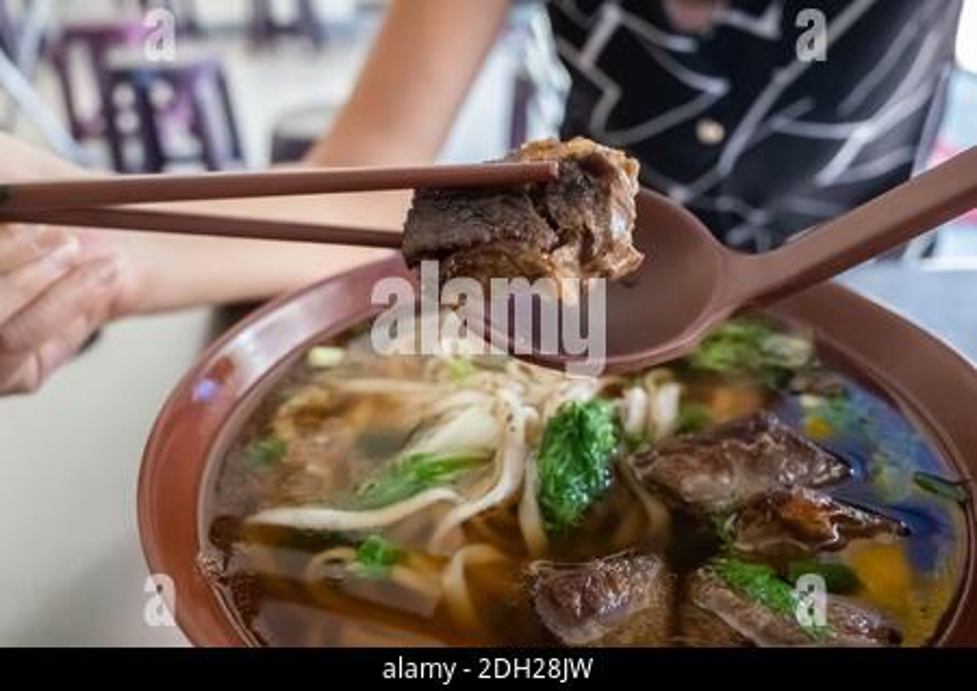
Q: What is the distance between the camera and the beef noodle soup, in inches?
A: 15.2
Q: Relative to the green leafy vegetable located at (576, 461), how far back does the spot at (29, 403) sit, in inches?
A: 2.6
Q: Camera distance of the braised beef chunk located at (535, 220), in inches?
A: 13.6
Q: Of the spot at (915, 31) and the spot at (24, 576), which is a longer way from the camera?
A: spot at (915, 31)
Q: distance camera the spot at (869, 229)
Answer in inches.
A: 13.9
